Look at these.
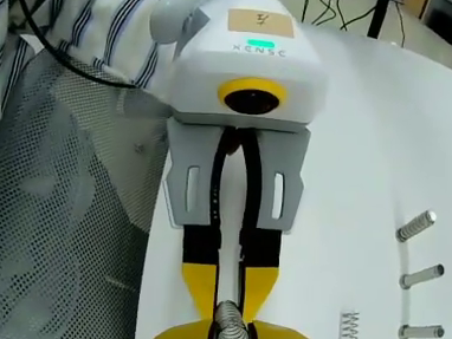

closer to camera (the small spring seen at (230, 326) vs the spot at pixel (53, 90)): small spring seen at (230, 326)
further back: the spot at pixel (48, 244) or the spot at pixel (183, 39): spot at pixel (48, 244)
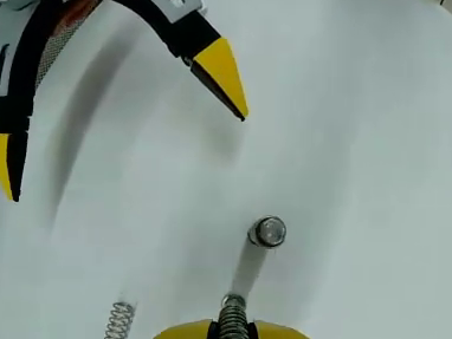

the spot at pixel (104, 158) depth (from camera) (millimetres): 180
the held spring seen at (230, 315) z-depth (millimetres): 116
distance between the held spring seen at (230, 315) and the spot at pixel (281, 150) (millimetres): 117
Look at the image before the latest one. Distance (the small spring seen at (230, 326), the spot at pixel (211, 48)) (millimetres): 123
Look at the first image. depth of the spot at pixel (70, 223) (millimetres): 197
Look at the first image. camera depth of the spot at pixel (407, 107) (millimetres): 344
